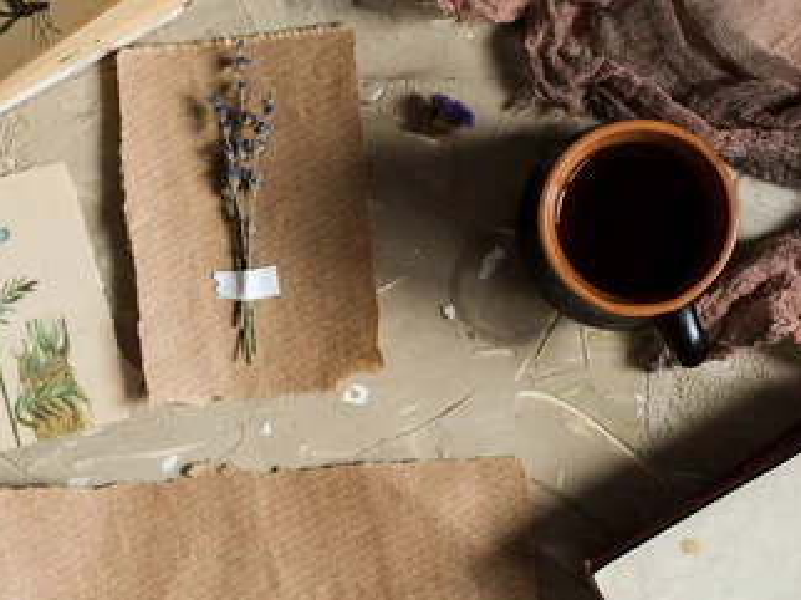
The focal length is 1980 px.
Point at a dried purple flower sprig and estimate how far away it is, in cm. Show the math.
Location: (242, 180)
Opposite edges: (242, 41), (247, 362)
Size in pixels = sqrt((247 - 242)**2 + (362 - 41)**2) = 321 px
Actual size ~ 14.7 cm
Distance = focal length * actual size / size in pixels = 1980 * 14.7 / 321 = 90.7 cm
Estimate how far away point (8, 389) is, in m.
0.91
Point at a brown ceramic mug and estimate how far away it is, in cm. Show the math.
Location: (633, 230)
Opposite edges: (603, 125), (682, 364)
Size in pixels = sqrt((682 - 603)**2 + (364 - 125)**2) = 252 px
Actual size ~ 10.9 cm
Distance = focal length * actual size / size in pixels = 1980 * 10.9 / 252 = 85.6 cm
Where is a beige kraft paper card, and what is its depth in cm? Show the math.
Location: (287, 217)
Opposite edges: (232, 38), (262, 397)
Size in pixels = sqrt((262 - 232)**2 + (397 - 38)**2) = 360 px
Actual size ~ 16.5 cm
Distance = focal length * actual size / size in pixels = 1980 * 16.5 / 360 = 90.8 cm
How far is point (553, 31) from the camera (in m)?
0.91
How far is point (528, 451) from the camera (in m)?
0.92
